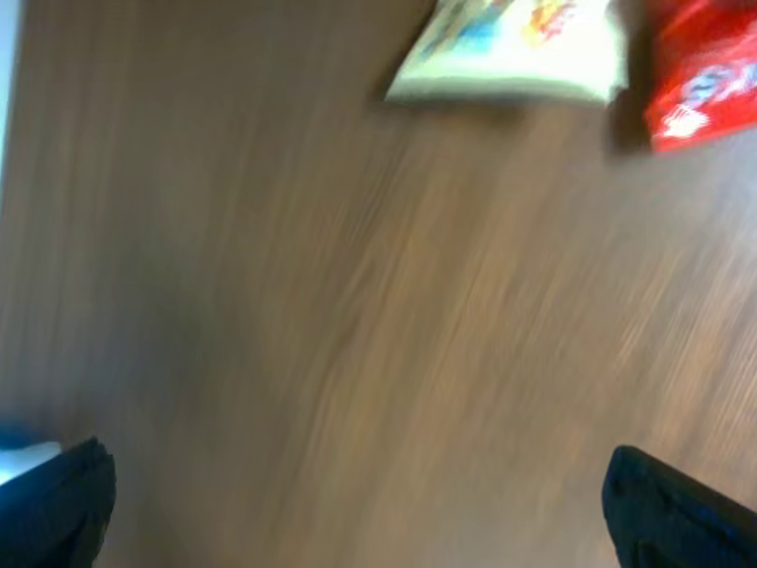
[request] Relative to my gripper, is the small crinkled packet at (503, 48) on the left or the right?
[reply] Right.
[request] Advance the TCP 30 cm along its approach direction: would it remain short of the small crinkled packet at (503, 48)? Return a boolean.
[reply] False
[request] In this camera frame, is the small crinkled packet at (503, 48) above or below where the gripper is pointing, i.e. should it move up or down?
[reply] Up.
